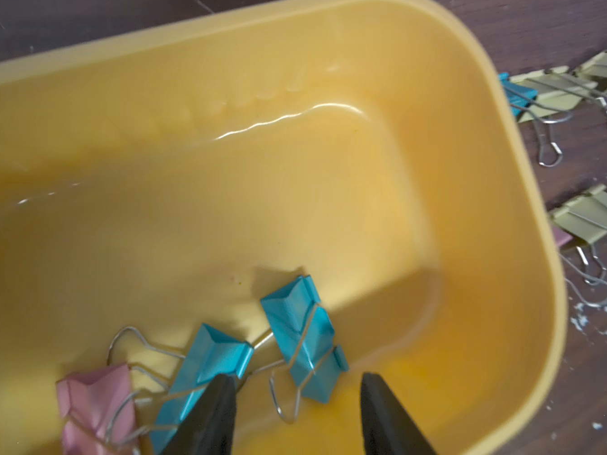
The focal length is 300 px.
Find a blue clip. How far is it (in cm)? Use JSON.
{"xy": [289, 305], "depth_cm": 14.5}
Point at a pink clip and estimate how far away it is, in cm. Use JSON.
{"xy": [93, 393], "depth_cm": 12.6}
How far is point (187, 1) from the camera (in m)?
0.158
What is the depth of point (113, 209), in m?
0.141
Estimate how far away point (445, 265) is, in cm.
17.4
